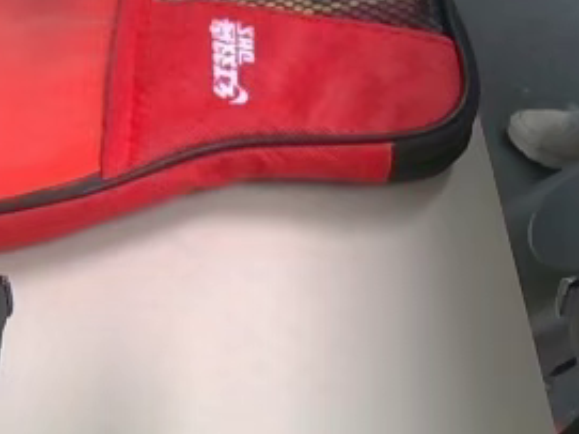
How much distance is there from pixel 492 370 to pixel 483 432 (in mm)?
20

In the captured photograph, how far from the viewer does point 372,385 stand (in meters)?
0.233

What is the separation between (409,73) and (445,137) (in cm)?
2.7

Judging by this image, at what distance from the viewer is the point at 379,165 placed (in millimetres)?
263

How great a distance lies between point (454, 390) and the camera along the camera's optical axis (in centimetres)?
23.5

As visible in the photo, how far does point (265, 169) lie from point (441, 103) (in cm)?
6.4

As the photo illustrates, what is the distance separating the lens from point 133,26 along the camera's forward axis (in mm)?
292

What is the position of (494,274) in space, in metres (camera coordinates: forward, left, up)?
(0.264, -0.062, -0.018)

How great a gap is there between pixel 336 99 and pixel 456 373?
0.093m

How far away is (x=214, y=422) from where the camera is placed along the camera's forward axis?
8.74 inches

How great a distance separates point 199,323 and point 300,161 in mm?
59

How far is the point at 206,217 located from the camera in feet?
0.857

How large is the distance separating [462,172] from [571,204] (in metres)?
0.049

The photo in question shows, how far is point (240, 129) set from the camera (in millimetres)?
260

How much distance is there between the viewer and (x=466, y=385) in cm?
23.6

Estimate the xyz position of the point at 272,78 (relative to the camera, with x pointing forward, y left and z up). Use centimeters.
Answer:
(27.3, 0.6, 4.5)

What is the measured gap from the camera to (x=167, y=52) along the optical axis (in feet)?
0.922

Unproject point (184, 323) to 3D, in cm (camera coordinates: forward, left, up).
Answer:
(23.8, 3.0, -3.1)
